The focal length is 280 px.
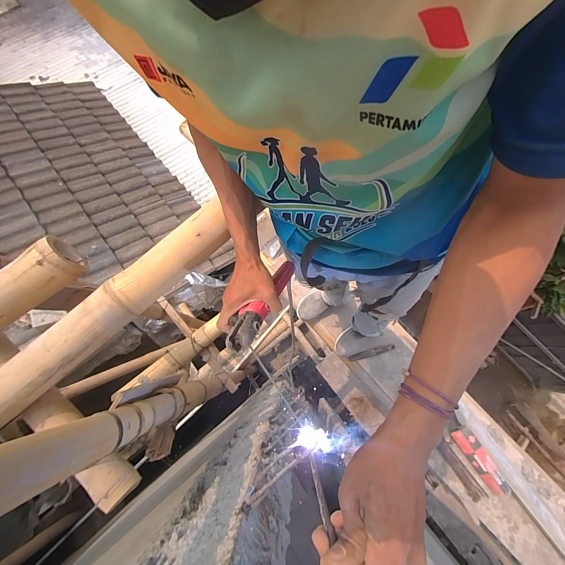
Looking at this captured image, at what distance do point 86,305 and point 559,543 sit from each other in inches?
73.22

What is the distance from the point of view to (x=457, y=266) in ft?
0.813

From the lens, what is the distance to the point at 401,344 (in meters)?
1.304

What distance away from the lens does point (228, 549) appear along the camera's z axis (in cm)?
34.2

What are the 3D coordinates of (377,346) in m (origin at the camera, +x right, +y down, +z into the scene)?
(0.439, 0.297, 1.277)

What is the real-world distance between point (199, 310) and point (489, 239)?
267.9 cm

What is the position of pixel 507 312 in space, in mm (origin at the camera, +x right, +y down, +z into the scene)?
(187, 25, 228)

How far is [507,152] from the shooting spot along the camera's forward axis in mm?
188

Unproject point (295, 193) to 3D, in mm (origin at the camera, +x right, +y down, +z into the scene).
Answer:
(14, -95, 293)

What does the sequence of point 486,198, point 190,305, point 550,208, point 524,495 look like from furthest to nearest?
point 190,305, point 524,495, point 486,198, point 550,208

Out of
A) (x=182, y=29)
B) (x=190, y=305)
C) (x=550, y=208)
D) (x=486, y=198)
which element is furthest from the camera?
(x=190, y=305)

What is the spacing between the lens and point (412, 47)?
0.128 metres

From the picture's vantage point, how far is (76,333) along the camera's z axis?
0.425 meters

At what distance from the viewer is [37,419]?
0.460m

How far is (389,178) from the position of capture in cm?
23.8

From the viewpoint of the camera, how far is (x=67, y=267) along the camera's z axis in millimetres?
465

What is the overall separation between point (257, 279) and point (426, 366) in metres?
0.265

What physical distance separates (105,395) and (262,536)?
181.0cm

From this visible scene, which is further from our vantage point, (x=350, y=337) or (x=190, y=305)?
(x=190, y=305)

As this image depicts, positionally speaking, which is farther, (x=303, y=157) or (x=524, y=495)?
(x=524, y=495)

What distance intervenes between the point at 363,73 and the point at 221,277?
276.9 centimetres

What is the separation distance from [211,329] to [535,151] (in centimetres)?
134.9

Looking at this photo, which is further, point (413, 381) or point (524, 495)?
point (524, 495)
